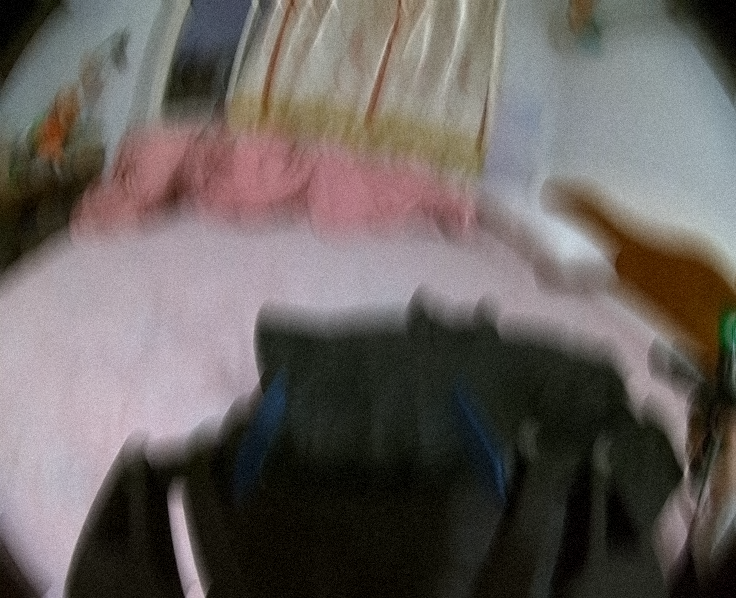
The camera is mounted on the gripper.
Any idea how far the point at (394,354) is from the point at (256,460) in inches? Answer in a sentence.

From the point at (394,354) to the point at (256,460) it is 9.0 in.

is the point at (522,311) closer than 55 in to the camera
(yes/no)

yes

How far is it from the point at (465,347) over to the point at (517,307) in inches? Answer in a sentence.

The distance separating the point at (465,347) and the point at (517,307) is roughly 12.1 in.

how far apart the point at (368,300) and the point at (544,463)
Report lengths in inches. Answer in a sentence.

The segment joining the point at (368,300) and the point at (544,463) has a length of 17.0 in.

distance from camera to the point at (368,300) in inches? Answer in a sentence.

Relative to the camera, the point at (368,300) sits at a depth of 19.1 in.

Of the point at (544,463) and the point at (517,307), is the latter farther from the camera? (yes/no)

yes

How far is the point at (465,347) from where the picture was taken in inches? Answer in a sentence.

From the viewpoint of this photo, the point at (465,347) is 14.5 in away.

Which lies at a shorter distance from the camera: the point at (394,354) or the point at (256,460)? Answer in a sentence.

Between the point at (394,354) and the point at (256,460), the one closer to the camera is the point at (256,460).

